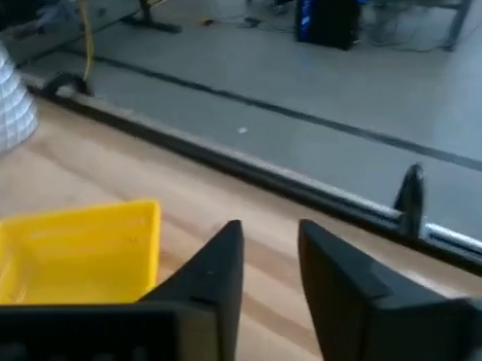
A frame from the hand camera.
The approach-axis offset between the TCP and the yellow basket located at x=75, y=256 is 7.8 in.
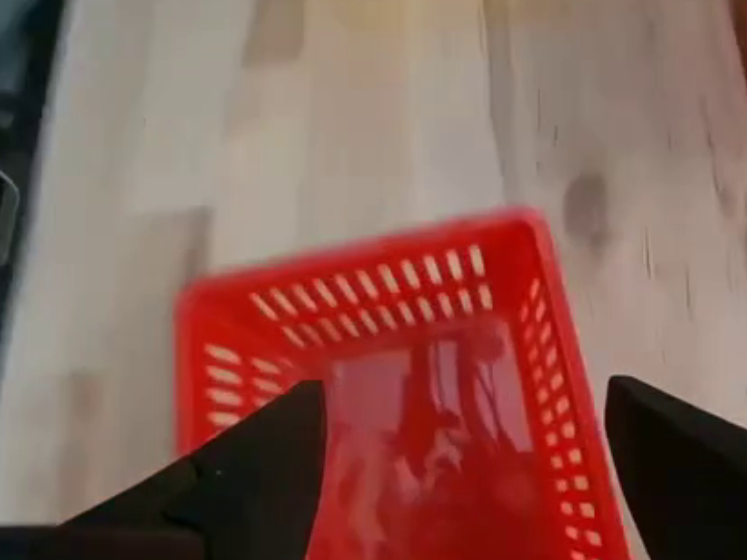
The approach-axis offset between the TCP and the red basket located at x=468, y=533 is 2.5 in.
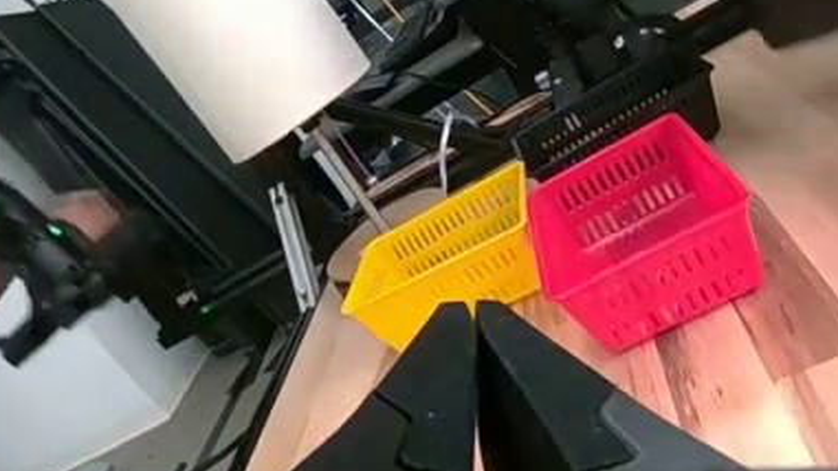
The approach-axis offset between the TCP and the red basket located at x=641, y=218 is 14.3 in.
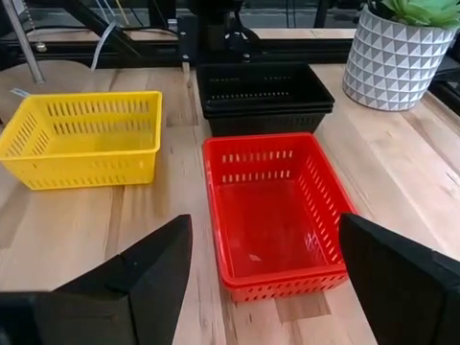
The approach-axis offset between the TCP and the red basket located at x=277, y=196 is 8.2 in.
